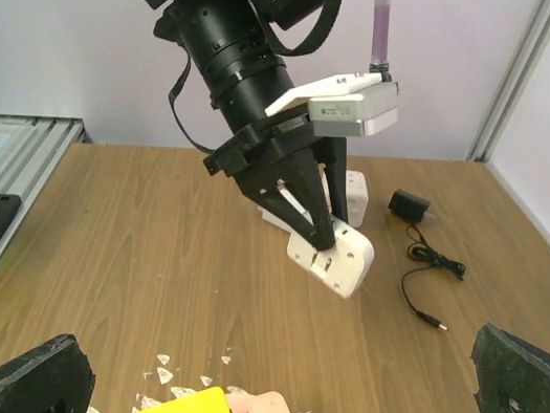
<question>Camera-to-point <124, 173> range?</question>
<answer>approximately 60.6 centimetres</answer>
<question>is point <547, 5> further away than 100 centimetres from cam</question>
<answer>no</answer>
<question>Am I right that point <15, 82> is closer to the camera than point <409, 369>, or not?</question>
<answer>no</answer>
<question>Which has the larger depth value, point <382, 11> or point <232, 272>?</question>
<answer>point <232, 272></answer>
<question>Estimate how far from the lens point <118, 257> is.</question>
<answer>approximately 47.8 centimetres</answer>
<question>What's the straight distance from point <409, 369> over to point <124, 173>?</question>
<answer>approximately 46.1 centimetres</answer>
